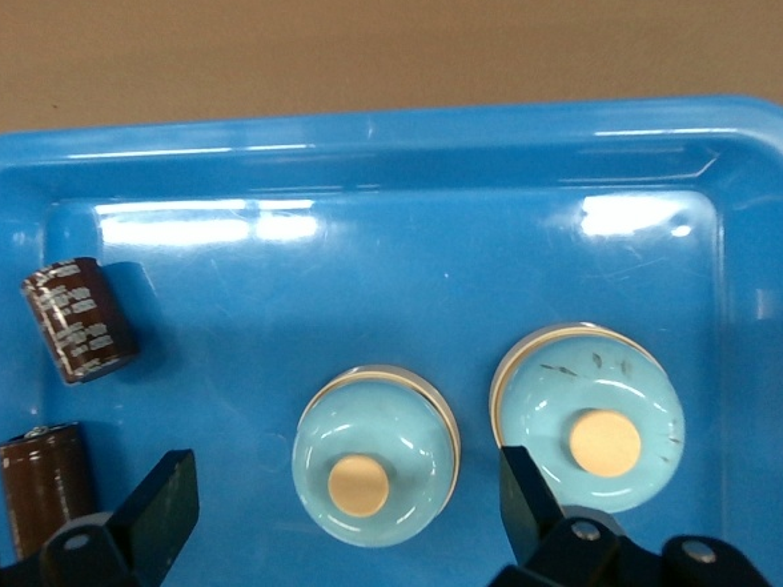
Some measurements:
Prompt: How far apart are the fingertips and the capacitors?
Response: It measures 137 mm.

